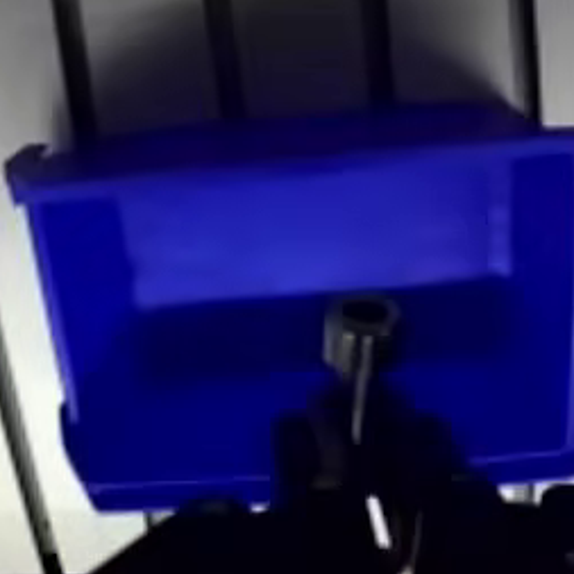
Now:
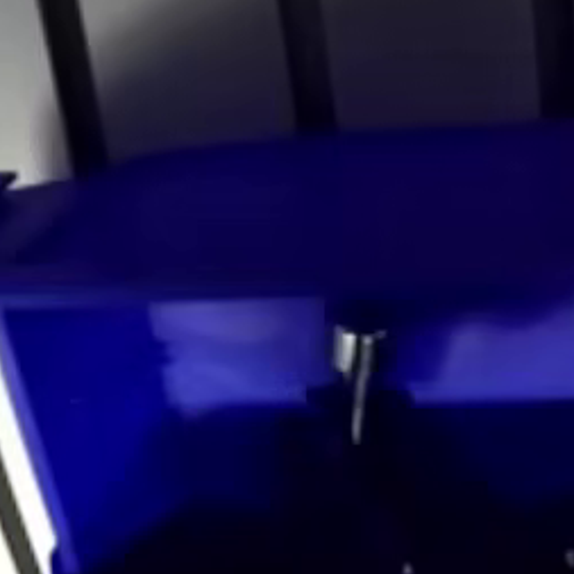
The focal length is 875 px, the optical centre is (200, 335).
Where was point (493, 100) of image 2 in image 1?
[340, 95]
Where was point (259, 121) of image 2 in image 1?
[196, 112]
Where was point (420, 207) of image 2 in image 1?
[298, 141]
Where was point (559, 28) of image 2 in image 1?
[380, 50]
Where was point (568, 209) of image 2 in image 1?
[379, 137]
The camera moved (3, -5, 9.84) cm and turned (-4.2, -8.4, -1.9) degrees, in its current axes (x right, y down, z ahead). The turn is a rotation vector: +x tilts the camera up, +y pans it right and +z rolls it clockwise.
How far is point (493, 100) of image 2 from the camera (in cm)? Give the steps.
Same point in image 1: (340, 95)
Lens distortion: too large to triangulate
Depth ≈ 16.1 cm
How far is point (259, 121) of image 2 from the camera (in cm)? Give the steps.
Same point in image 1: (196, 112)
Lens distortion: too large to triangulate
Depth ≈ 17.5 cm
